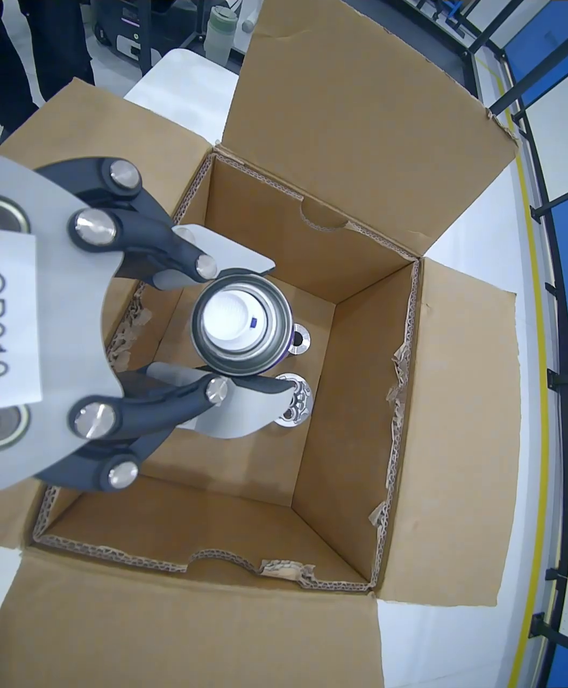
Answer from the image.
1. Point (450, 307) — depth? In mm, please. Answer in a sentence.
In camera coordinates, point (450, 307) has a depth of 263 mm.
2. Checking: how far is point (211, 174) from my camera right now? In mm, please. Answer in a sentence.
Point (211, 174) has a depth from the camera of 242 mm.
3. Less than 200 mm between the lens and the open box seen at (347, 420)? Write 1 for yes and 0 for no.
0
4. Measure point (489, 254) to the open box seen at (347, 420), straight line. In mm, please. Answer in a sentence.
The Euclidean distance from point (489, 254) to the open box seen at (347, 420) measures 2134 mm.
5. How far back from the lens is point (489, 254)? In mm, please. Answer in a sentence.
The estimated depth of point (489, 254) from the camera is 1743 mm.
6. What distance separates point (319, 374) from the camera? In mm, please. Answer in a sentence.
Looking through the camera, point (319, 374) is about 374 mm away.
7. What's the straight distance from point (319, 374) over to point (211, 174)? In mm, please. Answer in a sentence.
The real-world distance between point (319, 374) and point (211, 174) is approximately 272 mm.
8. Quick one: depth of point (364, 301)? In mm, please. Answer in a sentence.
From the lens, point (364, 301) is about 345 mm away.
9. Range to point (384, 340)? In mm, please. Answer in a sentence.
The distance between the lens and point (384, 340) is 278 mm.
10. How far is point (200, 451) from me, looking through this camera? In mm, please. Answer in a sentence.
As far as I can tell, point (200, 451) is 300 mm from the camera.
